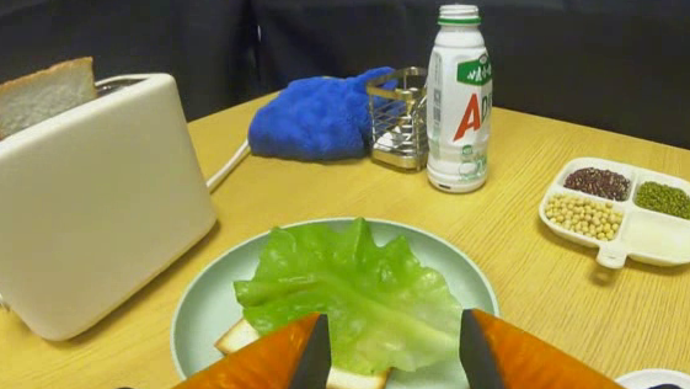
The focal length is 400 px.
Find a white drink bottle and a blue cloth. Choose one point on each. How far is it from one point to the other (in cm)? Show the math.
White drink bottle: at (458, 101), depth: about 36.9 cm
Blue cloth: at (319, 118), depth: about 49.1 cm
Difference across the image: about 15.4 cm
Depth difference = 49.1 - 36.9 = 12.2 cm
Total distance = sqrt(difference across the image^2 + depth difference^2) = sqrt(15.4^2 + 12.2^2) = 19.6 cm
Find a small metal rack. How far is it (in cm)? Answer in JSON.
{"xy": [399, 120], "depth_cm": 45.9}
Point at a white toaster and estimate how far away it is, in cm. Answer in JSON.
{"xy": [79, 212], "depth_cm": 20.8}
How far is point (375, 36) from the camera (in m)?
0.767
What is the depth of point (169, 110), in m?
0.277
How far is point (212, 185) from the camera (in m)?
0.429
